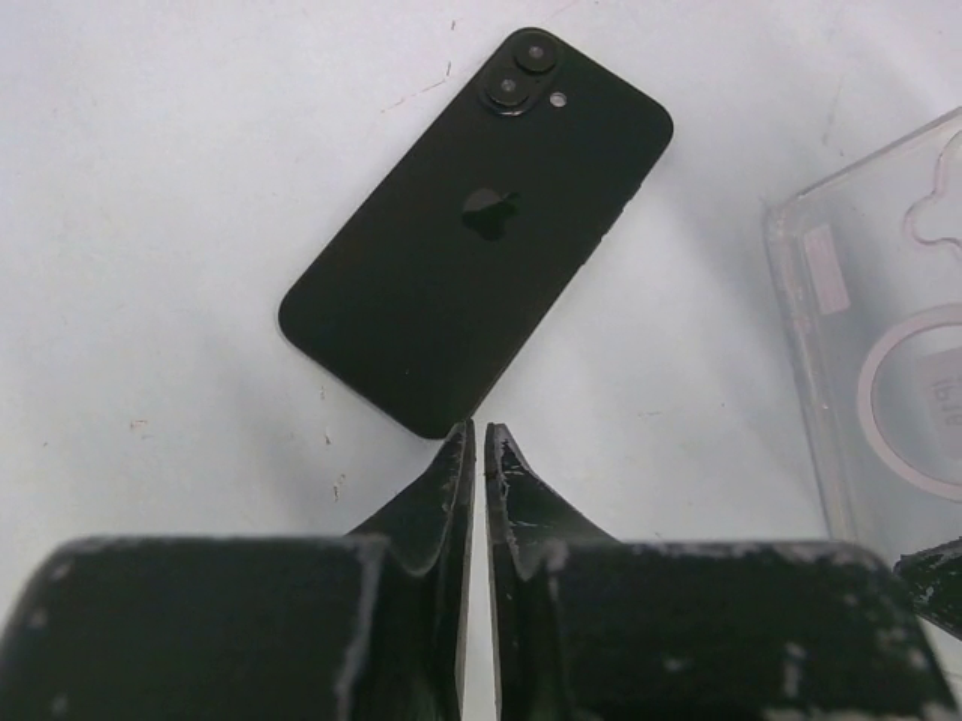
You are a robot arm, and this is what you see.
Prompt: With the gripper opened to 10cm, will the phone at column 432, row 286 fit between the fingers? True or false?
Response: true

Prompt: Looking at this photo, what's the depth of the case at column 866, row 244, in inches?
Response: 8.2in or so.

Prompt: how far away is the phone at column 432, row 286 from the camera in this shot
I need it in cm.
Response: The depth is 18.9cm.

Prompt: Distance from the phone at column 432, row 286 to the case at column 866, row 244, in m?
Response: It comes to 0.155m.

